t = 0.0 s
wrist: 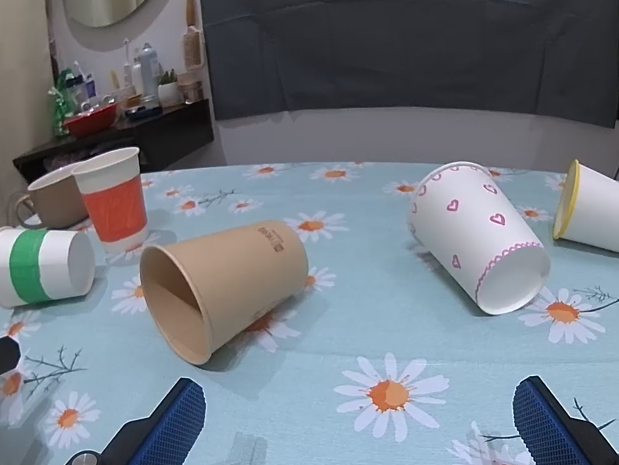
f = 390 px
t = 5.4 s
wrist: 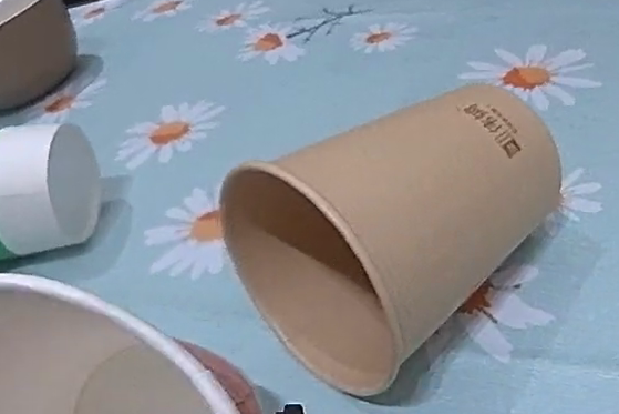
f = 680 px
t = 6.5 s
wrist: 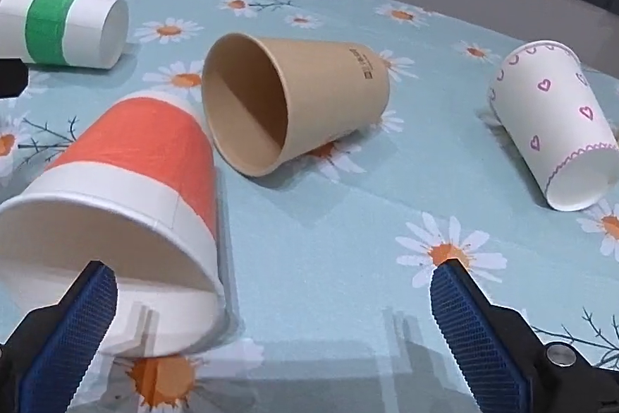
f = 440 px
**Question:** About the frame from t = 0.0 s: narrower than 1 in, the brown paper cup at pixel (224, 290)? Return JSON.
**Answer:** {"result": false}

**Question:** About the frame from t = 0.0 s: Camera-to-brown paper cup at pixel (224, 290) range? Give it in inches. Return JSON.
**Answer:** {"result_in": 7.3}

